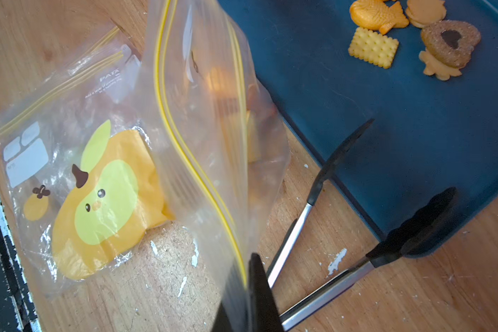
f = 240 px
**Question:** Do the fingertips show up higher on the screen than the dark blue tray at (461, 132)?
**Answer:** no

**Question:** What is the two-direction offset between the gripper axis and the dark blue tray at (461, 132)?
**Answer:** 22.1 centimeters right, then 2.3 centimeters down

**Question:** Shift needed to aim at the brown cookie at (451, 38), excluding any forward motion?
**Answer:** 20.7 centimeters right, then 6.0 centimeters up

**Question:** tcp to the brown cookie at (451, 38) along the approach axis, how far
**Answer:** ~19.7 centimeters

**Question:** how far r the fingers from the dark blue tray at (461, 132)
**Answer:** ~27.4 centimeters

